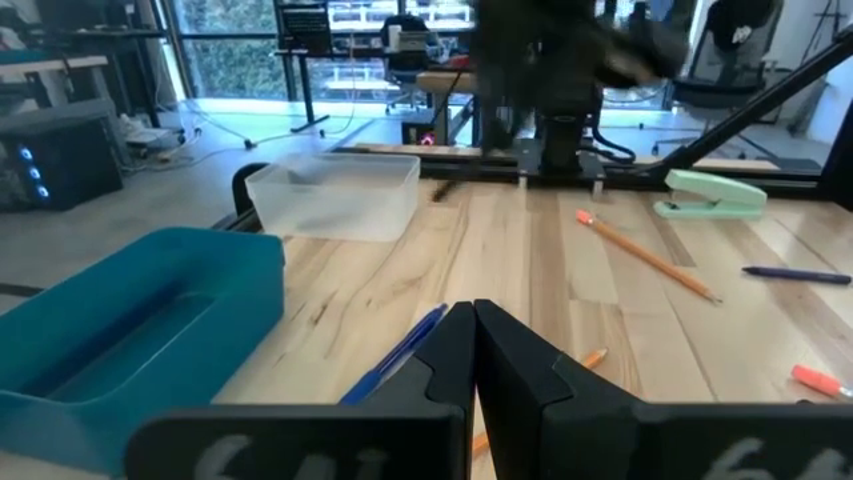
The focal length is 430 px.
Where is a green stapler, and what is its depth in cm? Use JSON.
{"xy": [736, 199], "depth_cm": 52.4}
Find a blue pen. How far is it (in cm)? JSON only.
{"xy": [824, 278], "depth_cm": 40.6}
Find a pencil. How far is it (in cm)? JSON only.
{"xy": [584, 218], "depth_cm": 52.8}
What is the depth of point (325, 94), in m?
4.178
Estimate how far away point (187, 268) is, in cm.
38.4
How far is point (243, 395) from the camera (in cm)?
29.0
